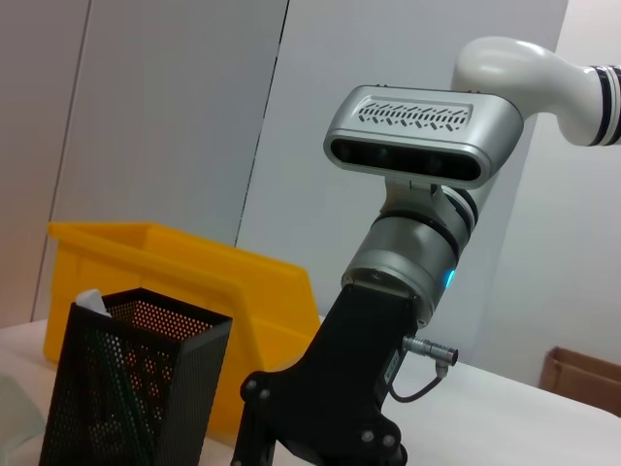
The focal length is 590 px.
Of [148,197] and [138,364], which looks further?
[148,197]

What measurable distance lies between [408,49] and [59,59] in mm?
506

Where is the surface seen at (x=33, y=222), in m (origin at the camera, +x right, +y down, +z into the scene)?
(-0.257, -0.012, 0.567)

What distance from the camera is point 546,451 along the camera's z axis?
57.3cm

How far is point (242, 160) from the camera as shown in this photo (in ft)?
3.00

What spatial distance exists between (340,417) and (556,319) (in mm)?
2486

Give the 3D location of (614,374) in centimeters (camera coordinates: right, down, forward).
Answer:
(126.5, 56.4, 242.9)

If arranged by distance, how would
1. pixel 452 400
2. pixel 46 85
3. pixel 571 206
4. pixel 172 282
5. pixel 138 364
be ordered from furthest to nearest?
pixel 571 206 → pixel 452 400 → pixel 46 85 → pixel 172 282 → pixel 138 364

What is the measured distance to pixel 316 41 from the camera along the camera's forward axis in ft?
3.00

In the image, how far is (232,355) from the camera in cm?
44.0

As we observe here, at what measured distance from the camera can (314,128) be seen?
918mm

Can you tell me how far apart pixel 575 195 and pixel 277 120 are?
1.90 meters

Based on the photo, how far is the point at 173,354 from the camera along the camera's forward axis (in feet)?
1.04

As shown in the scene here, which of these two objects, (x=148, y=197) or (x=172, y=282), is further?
(x=148, y=197)

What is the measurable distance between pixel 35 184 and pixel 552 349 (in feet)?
7.86

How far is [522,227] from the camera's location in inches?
99.42

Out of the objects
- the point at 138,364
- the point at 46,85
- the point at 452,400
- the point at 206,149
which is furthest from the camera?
the point at 206,149

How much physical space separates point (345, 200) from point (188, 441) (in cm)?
58.7

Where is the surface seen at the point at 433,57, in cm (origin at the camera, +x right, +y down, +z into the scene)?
(18.6, -25.7, 85.6)

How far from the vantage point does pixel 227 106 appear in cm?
83.8

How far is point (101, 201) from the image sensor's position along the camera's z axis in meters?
0.65

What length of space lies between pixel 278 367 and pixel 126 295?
0.14 m

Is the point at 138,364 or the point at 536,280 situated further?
the point at 536,280
